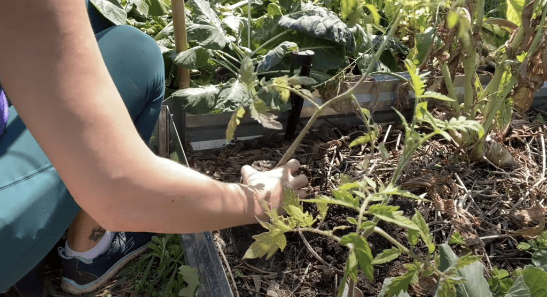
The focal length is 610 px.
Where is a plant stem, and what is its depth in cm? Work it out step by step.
Pixel: (336, 98)
Opposite edges: (276, 166), (402, 17)
Apparent span = √((402 − 276)² + (166 − 17)²) = 195 px
Real span ≈ 28.9 cm
Depth = focal length × real span ÷ apparent span = 610 × 28.9 ÷ 195 = 90.4 cm
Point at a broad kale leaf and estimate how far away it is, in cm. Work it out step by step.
Pixel: (211, 98)
Opposite edges: (168, 98), (247, 95)
Apparent span = √((247 − 168)² + (98 − 95)²) = 79 px
Real span ≈ 15.5 cm
Depth = focal length × real span ÷ apparent span = 610 × 15.5 ÷ 79 = 119.7 cm
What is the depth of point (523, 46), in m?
1.116
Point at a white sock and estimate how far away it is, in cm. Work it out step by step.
Pixel: (93, 250)
Opposite edges: (67, 256), (111, 241)
Apparent span = √((111 − 67)² + (256 − 241)²) = 46 px
Real span ≈ 8.8 cm
Depth = focal length × real span ÷ apparent span = 610 × 8.8 ÷ 46 = 116.7 cm
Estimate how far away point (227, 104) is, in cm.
117.3
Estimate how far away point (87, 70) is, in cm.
69.5
